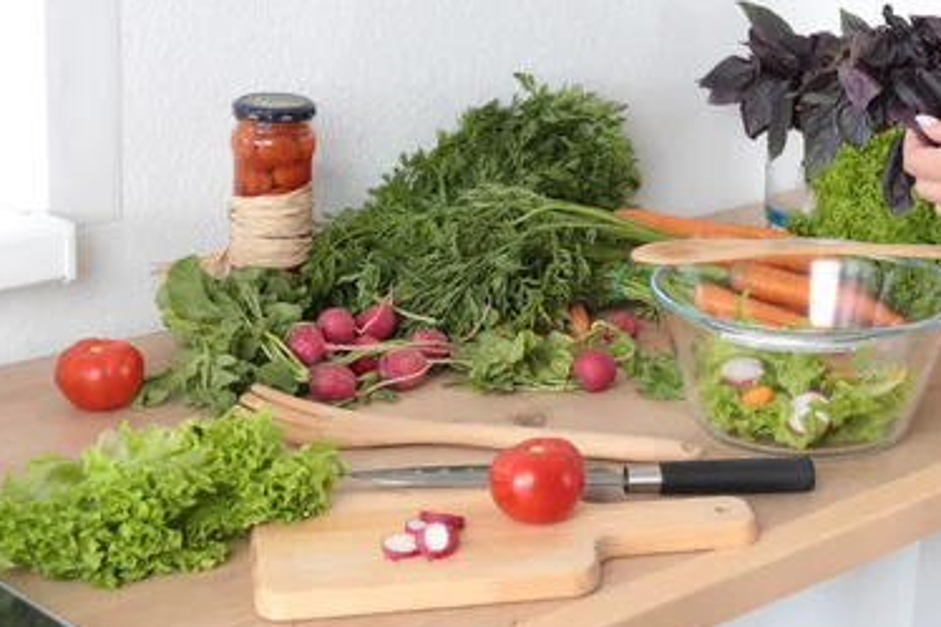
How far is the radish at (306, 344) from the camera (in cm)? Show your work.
Edges: (295, 324), (320, 363)
Physical size ~ 3.7 cm
Size in pixels = sqrt((320 - 295)**2 + (363 - 324)**2) = 46 px
Focal length ~ 1930 px
Depth = focal length * physical size / size in pixels = 1930 * 3.7 / 46 = 155.2 cm
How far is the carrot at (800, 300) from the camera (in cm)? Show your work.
Edges: (729, 276), (903, 320)
Physical size ~ 15.1 cm
Size in pixels = sqrt((903 - 729)**2 + (320 - 276)**2) = 179 px
Depth = focal length * physical size / size in pixels = 1930 * 15.1 / 179 = 162.8 cm
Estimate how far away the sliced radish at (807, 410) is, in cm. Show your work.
Edges: (808, 391), (808, 436)
Physical size ~ 3.5 cm
Size in pixels = 436 - 391 = 45 px
Depth = focal length * physical size / size in pixels = 1930 * 3.5 / 45 = 150.1 cm
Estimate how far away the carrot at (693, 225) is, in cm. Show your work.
Edges: (616, 211), (792, 236)
Physical size ~ 17.2 cm
Size in pixels = sqrt((792 - 616)**2 + (236 - 211)**2) = 178 px
Depth = focal length * physical size / size in pixels = 1930 * 17.2 / 178 = 186.5 cm
